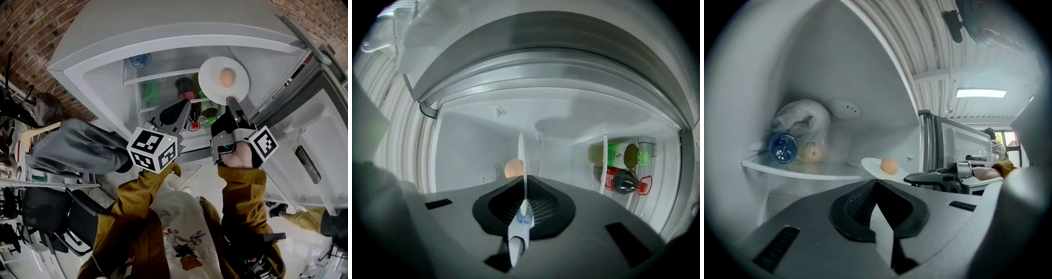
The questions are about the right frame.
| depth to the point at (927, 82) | 1157 mm |
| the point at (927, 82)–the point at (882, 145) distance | 1587 mm |
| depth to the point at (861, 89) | 180 mm |
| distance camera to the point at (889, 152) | 354 mm |
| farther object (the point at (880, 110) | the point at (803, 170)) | the point at (803, 170) |
